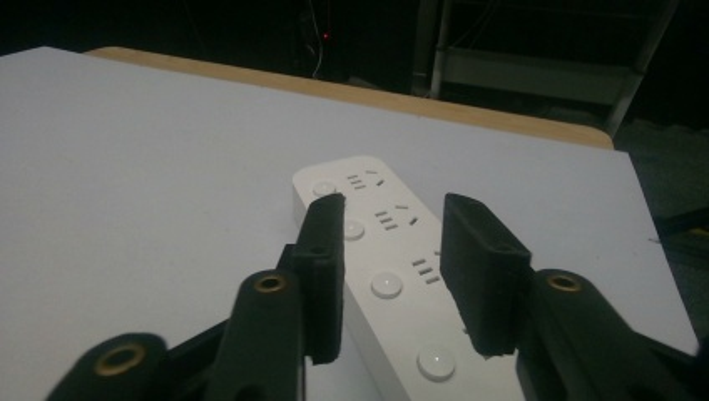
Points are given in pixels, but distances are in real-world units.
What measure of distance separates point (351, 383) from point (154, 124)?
0.324 meters

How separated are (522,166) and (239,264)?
0.809ft

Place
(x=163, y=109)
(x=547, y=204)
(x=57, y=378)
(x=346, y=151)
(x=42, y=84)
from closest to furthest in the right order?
(x=57, y=378) → (x=547, y=204) → (x=346, y=151) → (x=163, y=109) → (x=42, y=84)

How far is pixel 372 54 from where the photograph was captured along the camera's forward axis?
6.493 ft

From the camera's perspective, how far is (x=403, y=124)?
37.5 cm

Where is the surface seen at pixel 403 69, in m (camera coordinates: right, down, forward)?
(0.266, -0.700, 1.942)

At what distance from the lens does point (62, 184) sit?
11.11 inches

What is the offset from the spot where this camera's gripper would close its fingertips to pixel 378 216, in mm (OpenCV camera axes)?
(6, 3, 101)

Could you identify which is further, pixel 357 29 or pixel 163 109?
pixel 357 29

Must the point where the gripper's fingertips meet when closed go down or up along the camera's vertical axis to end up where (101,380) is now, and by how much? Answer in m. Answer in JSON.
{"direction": "down", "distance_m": 0.018}

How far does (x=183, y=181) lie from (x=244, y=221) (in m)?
0.076

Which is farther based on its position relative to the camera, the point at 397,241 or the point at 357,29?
the point at 357,29

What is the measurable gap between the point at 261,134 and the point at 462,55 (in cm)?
148.7

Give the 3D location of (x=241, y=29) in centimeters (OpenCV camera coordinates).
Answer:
(-47.9, -72.9, 154.1)

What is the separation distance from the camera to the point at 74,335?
18.2 cm

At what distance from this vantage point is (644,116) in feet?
5.646

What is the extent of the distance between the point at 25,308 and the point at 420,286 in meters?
0.210

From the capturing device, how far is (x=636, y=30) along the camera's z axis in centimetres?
153.1

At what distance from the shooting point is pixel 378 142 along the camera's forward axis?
0.344 m

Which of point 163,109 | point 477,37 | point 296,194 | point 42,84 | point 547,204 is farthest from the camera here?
point 477,37

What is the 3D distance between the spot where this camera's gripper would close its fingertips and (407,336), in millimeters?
67

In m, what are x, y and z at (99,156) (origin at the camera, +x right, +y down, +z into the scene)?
(-0.222, -0.038, 0.315)

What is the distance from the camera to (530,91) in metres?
1.565

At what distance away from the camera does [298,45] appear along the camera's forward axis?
5.584 feet

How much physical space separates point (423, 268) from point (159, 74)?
1.531 ft

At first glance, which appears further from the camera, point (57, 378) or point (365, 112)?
point (365, 112)

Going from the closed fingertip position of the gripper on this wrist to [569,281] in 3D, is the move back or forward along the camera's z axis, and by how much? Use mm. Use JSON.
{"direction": "back", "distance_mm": 44}
